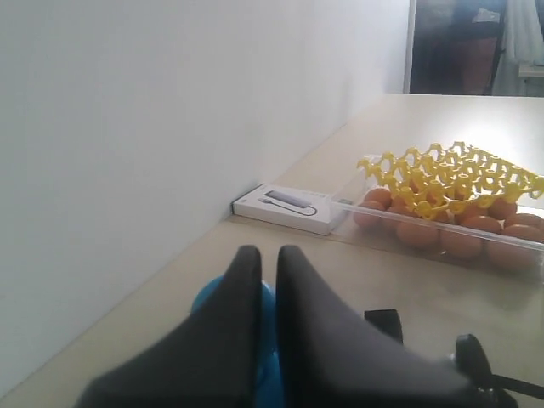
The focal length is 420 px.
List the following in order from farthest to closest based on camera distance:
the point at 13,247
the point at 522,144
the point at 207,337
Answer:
the point at 522,144
the point at 13,247
the point at 207,337

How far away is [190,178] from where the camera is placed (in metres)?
0.56

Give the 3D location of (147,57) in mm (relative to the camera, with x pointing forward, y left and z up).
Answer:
(450, 131, 137)

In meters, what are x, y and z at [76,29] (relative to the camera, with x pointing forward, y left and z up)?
(0.369, 0.170, 0.136)

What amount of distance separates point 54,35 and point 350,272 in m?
0.40

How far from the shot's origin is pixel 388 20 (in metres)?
1.21

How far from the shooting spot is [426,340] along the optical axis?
422 millimetres

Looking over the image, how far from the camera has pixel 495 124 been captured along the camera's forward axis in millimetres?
1027

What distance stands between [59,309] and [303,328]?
16.47 inches

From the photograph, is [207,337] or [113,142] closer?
[207,337]

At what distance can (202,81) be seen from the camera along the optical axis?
0.54m

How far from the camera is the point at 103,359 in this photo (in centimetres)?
42.1

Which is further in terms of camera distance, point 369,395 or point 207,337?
point 207,337

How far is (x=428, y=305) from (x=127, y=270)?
13.55 inches

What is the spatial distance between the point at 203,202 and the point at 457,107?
885mm

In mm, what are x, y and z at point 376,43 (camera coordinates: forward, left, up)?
(1149, -292, 386)

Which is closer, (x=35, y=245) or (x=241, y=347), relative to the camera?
(x=241, y=347)

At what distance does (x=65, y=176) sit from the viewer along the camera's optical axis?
391mm

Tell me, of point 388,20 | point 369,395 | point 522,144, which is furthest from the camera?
point 388,20

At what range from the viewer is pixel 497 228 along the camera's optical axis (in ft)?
1.72

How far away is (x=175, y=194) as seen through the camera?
0.54 metres

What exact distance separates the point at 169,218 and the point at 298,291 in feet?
1.53

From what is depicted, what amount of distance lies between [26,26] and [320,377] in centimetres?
37.2
